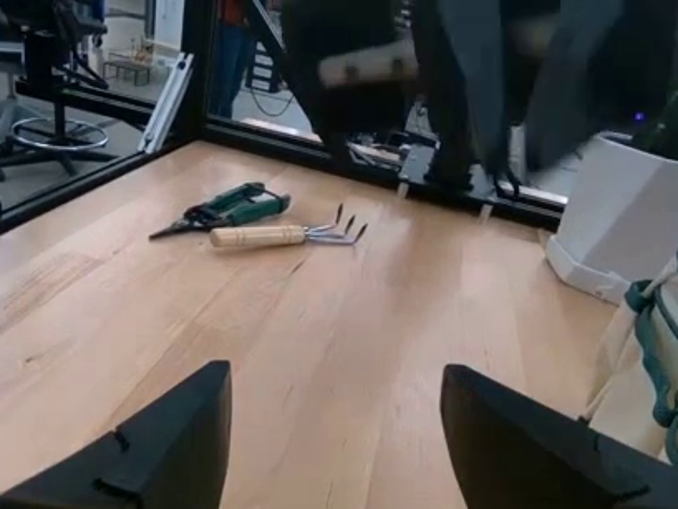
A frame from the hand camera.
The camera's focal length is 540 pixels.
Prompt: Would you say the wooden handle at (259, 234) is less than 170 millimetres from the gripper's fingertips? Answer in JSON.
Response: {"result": false}

